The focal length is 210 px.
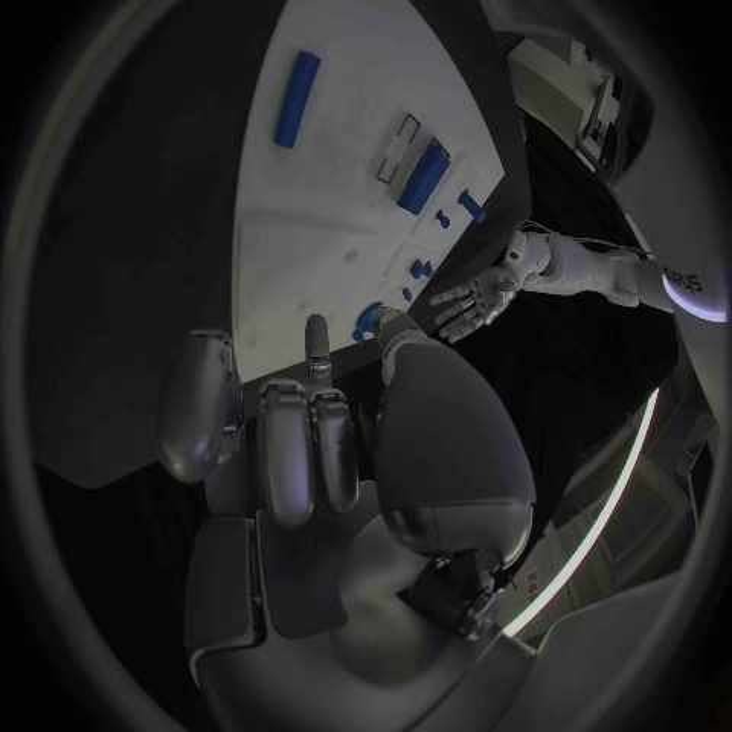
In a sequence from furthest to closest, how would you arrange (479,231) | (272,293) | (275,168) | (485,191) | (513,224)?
(513,224) → (479,231) → (485,191) → (272,293) → (275,168)

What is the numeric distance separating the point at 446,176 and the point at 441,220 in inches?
2.08

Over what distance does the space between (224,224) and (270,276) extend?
5.9 centimetres

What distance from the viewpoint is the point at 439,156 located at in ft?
0.492

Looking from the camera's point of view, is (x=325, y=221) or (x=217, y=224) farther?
(x=325, y=221)

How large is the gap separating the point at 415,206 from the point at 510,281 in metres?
0.275

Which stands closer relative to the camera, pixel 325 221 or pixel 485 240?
pixel 325 221

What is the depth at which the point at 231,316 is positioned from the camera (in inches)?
7.84

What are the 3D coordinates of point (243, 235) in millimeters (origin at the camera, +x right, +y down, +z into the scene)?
(-89, -79, 130)

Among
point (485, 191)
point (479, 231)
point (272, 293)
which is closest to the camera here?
point (272, 293)

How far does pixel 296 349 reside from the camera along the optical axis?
1.060 ft

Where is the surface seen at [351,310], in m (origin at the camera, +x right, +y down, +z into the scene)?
(-0.014, -0.073, 0.332)

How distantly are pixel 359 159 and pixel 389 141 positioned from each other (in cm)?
3.1

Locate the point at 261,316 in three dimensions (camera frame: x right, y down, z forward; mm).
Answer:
(-109, -44, 210)

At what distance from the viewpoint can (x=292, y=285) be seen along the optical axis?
205 mm

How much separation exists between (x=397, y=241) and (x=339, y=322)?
0.460 ft

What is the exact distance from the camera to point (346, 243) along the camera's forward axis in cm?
20.4

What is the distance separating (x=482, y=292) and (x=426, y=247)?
151 mm

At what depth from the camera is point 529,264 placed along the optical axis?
1.017 ft

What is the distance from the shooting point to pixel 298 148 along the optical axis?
11.6 centimetres

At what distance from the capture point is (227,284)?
0.169 meters

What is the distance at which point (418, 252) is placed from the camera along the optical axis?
1.020ft

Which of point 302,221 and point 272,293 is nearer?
point 302,221
